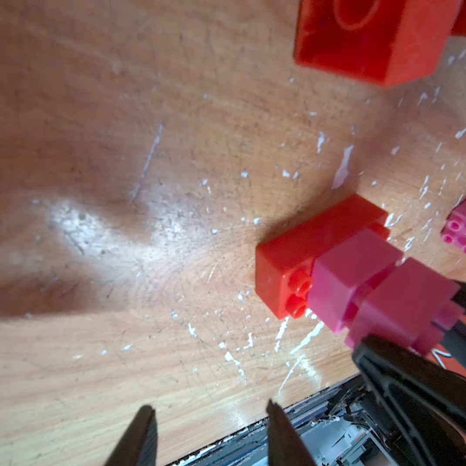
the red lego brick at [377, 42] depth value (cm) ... 6.7
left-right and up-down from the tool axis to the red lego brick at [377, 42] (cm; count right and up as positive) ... 3.9, 9.8
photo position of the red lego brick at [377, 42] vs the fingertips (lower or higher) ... higher
